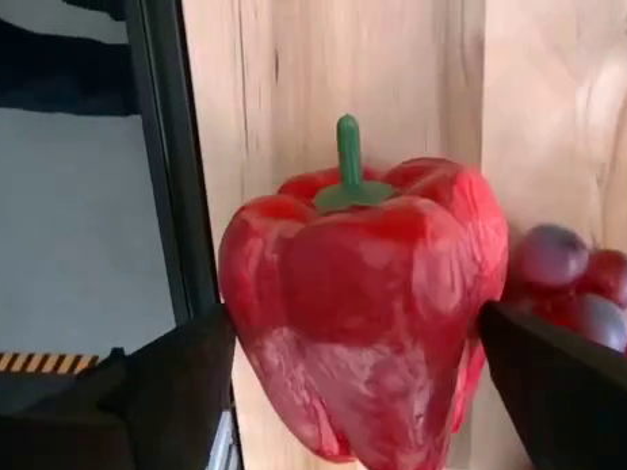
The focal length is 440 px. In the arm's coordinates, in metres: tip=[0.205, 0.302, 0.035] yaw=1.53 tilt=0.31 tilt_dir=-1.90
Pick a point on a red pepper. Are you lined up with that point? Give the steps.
Red pepper: at (364, 255)
Where the gripper would land: (367, 317)
Error right in the picture ≈ 0.003 m
Error up in the picture ≈ 0.022 m
Picture right, in the arm's axes = (cos(yaw), sin(yaw)) = (cos(1.53), sin(1.53)) = (0.041, 0.999)
Picture up, in the arm's axes = (-sin(yaw), cos(yaw)) = (-0.999, 0.041)
Move = error right · picture right + error up · picture up = 0.003 · (0.041, 0.999) + 0.022 · (-0.999, 0.041) = (-0.022, 0.004) m
Goal = tip + move = (0.205, 0.302) + (-0.022, 0.004) = (0.183, 0.306) m
Length of the move = √((-0.022)² + 0.004²) = 0.022 m
Lined up (within 0.02 m)? 0.022 ≥ 0.02, so no
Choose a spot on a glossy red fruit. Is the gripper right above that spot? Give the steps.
Glossy red fruit: at (608, 279)
Where the gripper would land: (367, 317)
Error right in the picture ≈ 0.062 m
Error up in the picture ≈ 0.006 m
Picture right, in the arm's axes = (cos(yaw), sin(yaw)) = (cos(1.53), sin(1.53)) = (0.041, 0.999)
Picture up, in the arm's axes = (-sin(yaw), cos(yaw)) = (-0.999, 0.041)
Move = error right · picture right + error up · picture up = 0.062 · (0.041, 0.999) + 0.006 · (-0.999, 0.041) = (-0.003, 0.062) m
Goal = tip + move = (0.205, 0.302) + (-0.003, 0.062) = (0.202, 0.364) m
Length of the move = √((-0.003)² + 0.062²) = 0.062 m
Lined up (within 0.02 m)? 0.062 ≥ 0.02, so no
